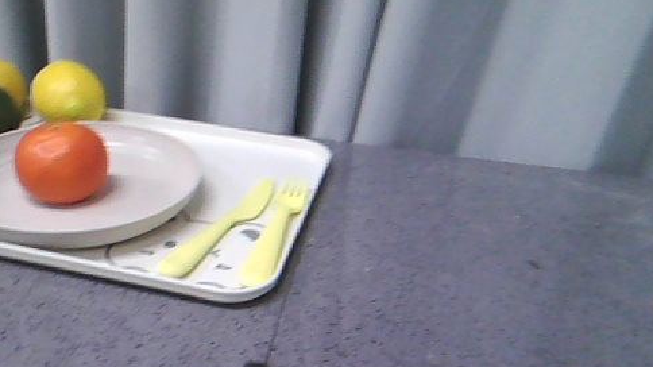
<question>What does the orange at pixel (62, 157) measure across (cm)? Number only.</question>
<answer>6.8</answer>
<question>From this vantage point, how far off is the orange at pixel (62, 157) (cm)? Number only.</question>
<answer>49.4</answer>
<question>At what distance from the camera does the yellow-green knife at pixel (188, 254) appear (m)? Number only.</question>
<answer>0.464</answer>
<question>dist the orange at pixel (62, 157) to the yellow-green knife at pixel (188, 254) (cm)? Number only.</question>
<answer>12.2</answer>
